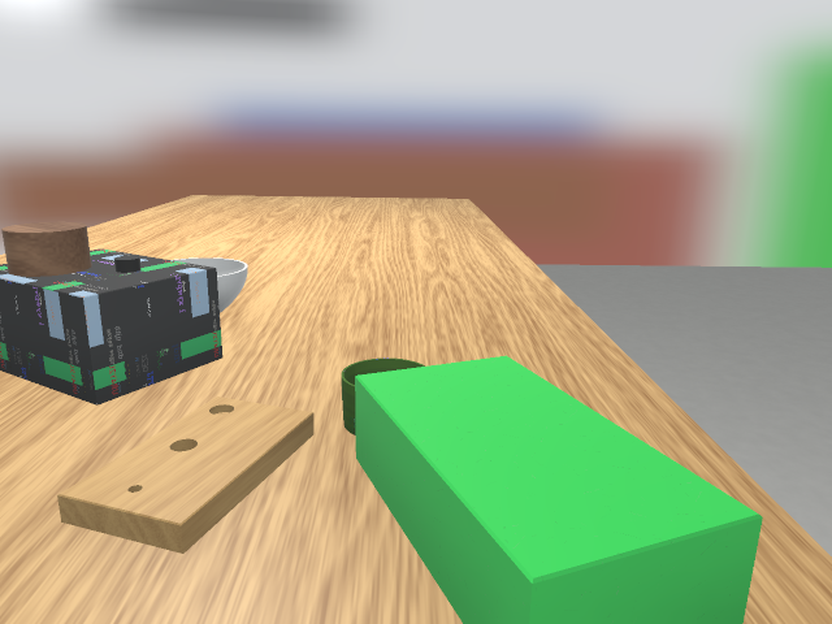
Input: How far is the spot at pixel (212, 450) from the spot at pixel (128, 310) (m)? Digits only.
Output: 0.121
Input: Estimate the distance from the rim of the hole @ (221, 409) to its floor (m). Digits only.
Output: 0.004
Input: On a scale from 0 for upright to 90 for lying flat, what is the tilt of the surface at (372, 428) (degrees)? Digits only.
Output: 0
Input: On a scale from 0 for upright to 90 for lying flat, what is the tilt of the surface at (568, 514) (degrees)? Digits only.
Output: 90
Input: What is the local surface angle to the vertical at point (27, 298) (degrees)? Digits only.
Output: 0
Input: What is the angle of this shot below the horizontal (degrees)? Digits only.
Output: 16
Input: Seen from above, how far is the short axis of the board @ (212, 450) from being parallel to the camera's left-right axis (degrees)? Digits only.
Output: 18
